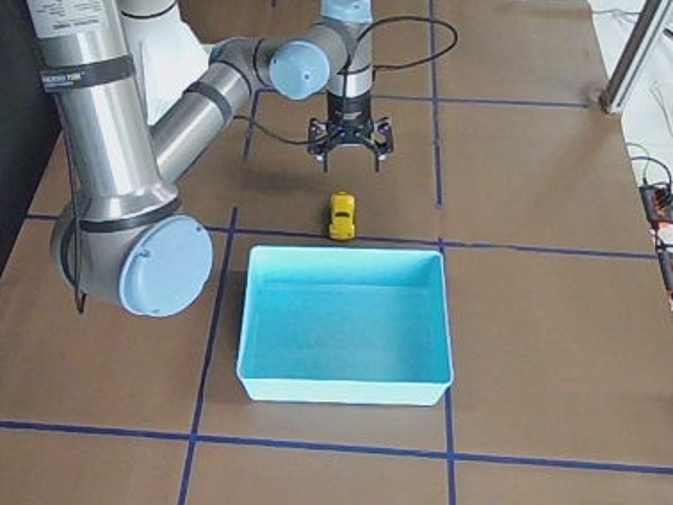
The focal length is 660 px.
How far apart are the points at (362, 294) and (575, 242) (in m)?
0.425
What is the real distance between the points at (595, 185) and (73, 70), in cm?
104.4
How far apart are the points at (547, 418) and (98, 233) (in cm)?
74.4
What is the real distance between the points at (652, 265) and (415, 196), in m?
0.454
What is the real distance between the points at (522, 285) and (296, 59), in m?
0.589
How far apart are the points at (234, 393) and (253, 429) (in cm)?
7.0
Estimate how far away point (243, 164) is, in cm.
135.2
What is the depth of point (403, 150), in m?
1.381
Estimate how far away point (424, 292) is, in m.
1.168
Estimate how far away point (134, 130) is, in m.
0.684
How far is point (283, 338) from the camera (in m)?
1.117
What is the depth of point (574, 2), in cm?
166.5
